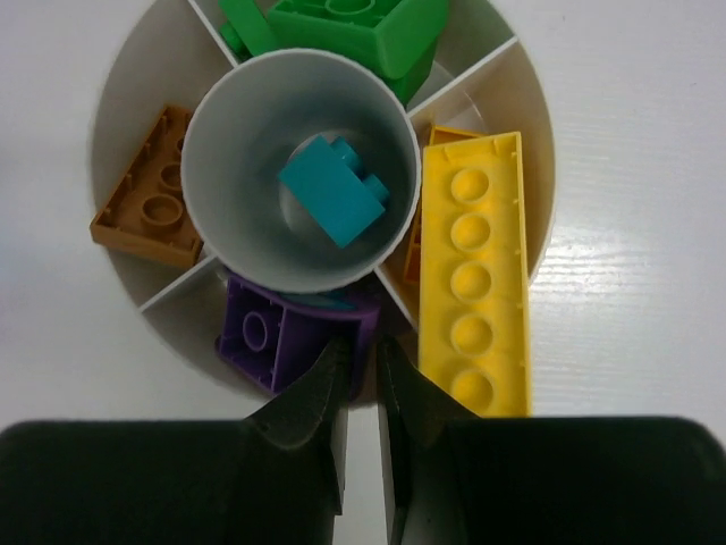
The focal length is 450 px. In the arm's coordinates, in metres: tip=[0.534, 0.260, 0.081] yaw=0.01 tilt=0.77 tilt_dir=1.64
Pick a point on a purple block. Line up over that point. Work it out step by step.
Purple block: at (273, 337)
Spot straight below the gripper: (358, 342)
Offset right in the picture ≈ -0.026 m
Offset up in the picture ≈ 0.003 m
Picture right, in the arm's axes = (cos(yaw), sin(yaw)) = (cos(0.01), sin(0.01)) = (1.000, 0.010)
Picture up, in the arm's axes = (-sin(yaw), cos(yaw)) = (-0.010, 1.000)
Move = offset right * picture right + offset up * picture up = -0.026 * (1.000, 0.010) + 0.003 * (-0.010, 1.000) = (-0.026, 0.003) m
New position = tip + move = (0.534, 0.260) + (-0.026, 0.003) = (0.508, 0.263) m
Distance to move = sqrt((-0.026)^2 + 0.003^2) = 0.026 m
Lined up before the move (within 0.02 m)? 0.026 >= 0.02, so no
